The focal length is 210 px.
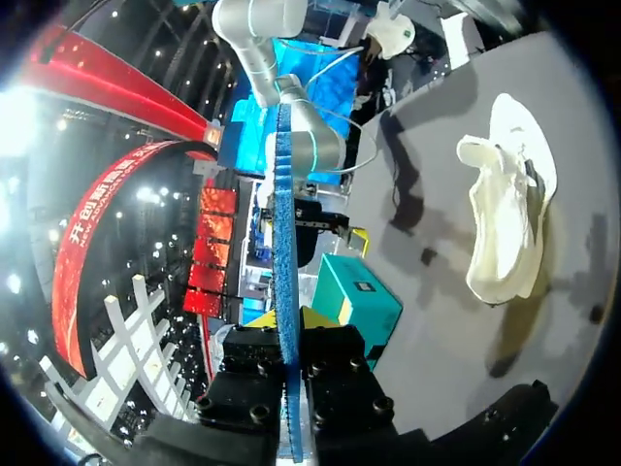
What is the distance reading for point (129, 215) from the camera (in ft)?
11.792

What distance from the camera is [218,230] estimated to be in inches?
247.84

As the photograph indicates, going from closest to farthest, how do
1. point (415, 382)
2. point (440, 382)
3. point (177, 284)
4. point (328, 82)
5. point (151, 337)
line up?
point (440, 382)
point (415, 382)
point (328, 82)
point (151, 337)
point (177, 284)

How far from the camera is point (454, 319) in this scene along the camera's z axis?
27.2 centimetres

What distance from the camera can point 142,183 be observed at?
3782mm

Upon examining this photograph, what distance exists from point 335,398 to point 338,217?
263mm

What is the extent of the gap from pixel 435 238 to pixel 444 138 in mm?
232

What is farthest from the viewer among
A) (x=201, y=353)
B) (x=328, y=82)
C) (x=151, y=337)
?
(x=201, y=353)

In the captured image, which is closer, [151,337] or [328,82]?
[328,82]

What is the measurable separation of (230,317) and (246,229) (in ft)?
10.465

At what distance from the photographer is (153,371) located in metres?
3.854

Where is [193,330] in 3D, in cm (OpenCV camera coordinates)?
(-422.3, 375.4, 639.9)

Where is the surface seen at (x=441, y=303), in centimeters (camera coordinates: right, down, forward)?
(26.7, 13.8, 31.9)

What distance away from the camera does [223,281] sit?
639.3 cm

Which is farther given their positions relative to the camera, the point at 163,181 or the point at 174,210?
the point at 174,210

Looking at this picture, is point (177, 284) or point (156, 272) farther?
point (177, 284)

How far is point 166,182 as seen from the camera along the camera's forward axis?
15.375 ft

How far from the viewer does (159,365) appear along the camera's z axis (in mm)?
4191

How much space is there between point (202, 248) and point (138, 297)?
281.2 cm

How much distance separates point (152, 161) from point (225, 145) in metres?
3.543

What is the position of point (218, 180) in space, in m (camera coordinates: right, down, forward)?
(-2.778, -1.707, 6.162)

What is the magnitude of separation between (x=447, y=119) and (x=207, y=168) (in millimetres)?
6931

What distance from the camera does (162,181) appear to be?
452.0 centimetres
